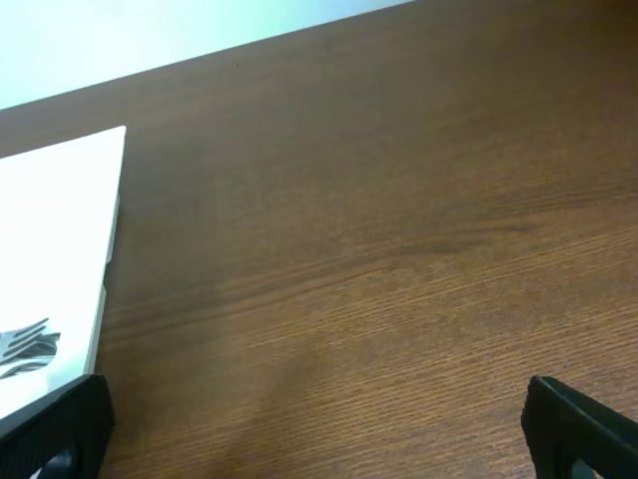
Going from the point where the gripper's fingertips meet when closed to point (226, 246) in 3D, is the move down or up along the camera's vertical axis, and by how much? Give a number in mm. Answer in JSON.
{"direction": "up", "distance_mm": 29}

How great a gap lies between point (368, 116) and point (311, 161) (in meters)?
0.079

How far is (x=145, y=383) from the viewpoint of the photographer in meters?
0.249

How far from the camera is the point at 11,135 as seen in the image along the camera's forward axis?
49.1 centimetres

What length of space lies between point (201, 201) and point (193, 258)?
0.205 ft

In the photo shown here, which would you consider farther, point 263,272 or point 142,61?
point 142,61

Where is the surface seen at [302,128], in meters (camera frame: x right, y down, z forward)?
(-0.016, -0.104, 0.406)

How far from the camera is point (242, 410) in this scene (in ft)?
0.754

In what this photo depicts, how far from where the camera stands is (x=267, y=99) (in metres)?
0.453

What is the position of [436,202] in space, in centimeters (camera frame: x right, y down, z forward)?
(8.5, -2.7, 31.4)

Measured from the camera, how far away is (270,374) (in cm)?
24.2

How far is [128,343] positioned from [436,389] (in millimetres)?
187

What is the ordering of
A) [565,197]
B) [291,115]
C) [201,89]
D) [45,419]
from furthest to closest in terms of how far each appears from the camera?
[201,89] → [291,115] → [565,197] → [45,419]

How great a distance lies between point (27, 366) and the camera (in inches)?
10.38

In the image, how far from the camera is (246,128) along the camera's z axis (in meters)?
0.420

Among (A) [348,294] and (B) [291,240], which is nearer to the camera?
(A) [348,294]

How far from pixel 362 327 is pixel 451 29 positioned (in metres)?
0.407

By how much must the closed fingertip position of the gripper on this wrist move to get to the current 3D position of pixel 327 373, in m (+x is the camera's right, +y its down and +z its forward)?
(0.006, 0.039, 0.143)

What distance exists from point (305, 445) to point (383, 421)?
0.041 meters

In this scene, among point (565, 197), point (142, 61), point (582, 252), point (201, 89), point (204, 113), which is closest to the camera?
point (582, 252)

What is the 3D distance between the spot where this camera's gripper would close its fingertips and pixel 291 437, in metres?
0.139

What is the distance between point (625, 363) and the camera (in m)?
0.218

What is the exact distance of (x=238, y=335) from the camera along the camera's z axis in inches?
10.31

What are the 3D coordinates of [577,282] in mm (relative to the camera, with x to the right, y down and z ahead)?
(151, 25, 253)

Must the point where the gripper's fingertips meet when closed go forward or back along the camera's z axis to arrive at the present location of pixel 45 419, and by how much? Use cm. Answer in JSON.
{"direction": "back", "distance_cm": 2.3}

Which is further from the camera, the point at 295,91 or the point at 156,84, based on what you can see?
the point at 156,84

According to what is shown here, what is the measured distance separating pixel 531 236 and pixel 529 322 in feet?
0.219
